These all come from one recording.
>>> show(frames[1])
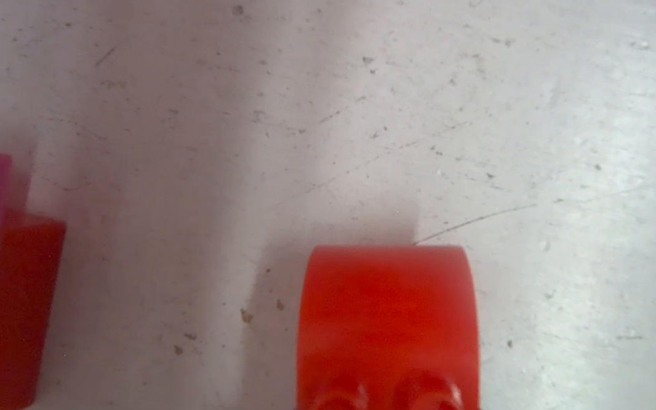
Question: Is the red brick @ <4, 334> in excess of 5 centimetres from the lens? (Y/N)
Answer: Y

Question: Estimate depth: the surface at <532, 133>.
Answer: about 10.2 centimetres

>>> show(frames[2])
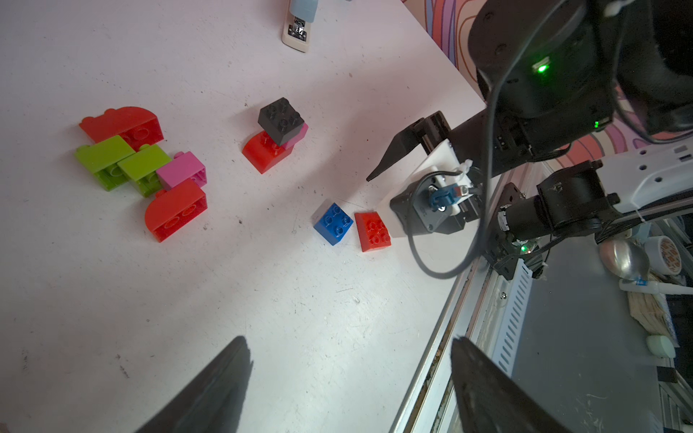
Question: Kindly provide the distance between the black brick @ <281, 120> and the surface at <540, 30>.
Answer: about 20.2 centimetres

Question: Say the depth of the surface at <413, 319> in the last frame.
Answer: about 29.6 centimetres

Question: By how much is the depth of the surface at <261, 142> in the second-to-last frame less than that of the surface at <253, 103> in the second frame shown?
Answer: 18.5 centimetres

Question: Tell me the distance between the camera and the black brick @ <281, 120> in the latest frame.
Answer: about 23.8 centimetres

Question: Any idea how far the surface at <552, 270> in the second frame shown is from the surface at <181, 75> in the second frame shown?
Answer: about 65.6 centimetres

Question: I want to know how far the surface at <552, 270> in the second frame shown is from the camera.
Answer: about 46.3 centimetres

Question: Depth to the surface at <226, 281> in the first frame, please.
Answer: about 11.6 centimetres

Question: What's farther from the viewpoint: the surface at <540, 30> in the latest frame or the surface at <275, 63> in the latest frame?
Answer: the surface at <275, 63> in the latest frame

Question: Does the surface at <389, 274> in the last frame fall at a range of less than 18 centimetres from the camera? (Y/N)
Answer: N

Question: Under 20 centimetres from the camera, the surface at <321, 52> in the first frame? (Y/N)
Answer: Y

